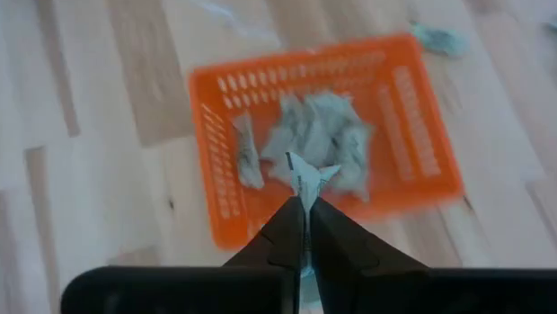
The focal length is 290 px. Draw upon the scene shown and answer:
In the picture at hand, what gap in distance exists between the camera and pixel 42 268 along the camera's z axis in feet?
0.690

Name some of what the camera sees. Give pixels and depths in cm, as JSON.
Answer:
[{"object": "bin", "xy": [390, 129], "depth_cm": 23.0}]

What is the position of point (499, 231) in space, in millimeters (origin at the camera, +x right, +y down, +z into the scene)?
(175, 59, 230)

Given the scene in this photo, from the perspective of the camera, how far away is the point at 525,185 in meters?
0.238

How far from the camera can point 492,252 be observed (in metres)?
0.227

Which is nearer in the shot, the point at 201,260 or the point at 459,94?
the point at 201,260

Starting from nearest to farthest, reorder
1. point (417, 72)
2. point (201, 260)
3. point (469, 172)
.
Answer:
point (417, 72) → point (201, 260) → point (469, 172)

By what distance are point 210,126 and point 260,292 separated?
0.552ft

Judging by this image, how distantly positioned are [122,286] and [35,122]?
0.266m

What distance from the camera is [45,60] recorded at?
23.9 cm

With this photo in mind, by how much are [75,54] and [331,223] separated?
10.51 inches

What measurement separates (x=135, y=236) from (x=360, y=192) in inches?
6.72

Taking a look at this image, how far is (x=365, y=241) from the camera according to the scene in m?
0.070

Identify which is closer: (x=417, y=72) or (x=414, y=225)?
(x=417, y=72)

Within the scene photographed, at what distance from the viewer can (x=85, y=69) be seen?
0.785 ft

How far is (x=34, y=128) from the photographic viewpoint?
229 mm

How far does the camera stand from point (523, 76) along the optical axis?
0.255 meters

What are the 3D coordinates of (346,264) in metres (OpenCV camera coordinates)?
(0.015, 0.024, 0.064)
